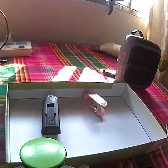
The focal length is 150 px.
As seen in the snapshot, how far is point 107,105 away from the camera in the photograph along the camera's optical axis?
0.972ft

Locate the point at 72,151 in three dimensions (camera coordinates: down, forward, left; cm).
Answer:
(8.9, 18.5, 1.3)

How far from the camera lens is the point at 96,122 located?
0.806ft

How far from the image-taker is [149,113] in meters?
0.257

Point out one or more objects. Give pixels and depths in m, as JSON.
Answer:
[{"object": "open box", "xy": [137, 149], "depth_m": 0.188}, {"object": "green-capped knob", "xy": [42, 154], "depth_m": 0.089}]

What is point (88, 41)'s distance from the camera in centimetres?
64.7

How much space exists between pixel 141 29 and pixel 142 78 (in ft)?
1.479

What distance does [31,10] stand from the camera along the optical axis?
49.9 cm

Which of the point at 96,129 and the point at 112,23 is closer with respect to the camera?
the point at 96,129

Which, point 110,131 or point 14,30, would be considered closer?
point 110,131

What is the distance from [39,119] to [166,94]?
428 millimetres

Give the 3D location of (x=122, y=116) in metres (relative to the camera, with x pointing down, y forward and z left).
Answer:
(0.058, 0.280, -0.076)

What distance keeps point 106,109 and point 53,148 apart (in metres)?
0.197

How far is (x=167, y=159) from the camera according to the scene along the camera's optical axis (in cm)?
22.1

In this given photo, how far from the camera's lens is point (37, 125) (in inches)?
8.06

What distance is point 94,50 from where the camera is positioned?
0.595 m

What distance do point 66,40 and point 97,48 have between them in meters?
0.131

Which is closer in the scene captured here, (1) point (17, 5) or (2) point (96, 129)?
(2) point (96, 129)
